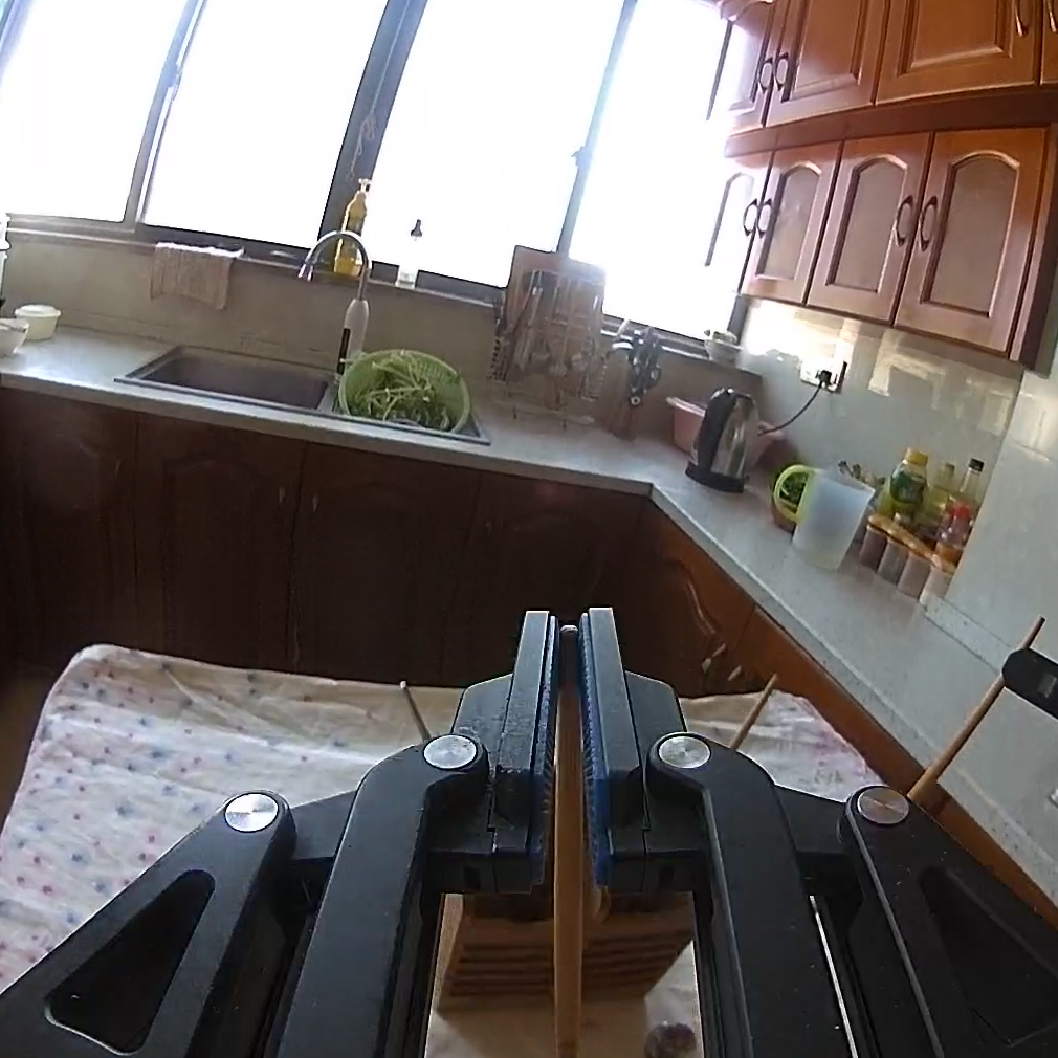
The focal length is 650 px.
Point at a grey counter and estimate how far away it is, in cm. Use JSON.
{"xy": [767, 537], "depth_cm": 119.2}
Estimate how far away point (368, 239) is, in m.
1.655
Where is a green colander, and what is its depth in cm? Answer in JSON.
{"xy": [403, 401], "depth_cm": 142.4}
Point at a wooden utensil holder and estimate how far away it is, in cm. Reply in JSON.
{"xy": [507, 964], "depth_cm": 27.0}
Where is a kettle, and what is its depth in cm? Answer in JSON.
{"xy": [725, 452], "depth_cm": 146.4}
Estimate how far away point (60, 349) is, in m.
1.164
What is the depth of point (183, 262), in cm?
144.2
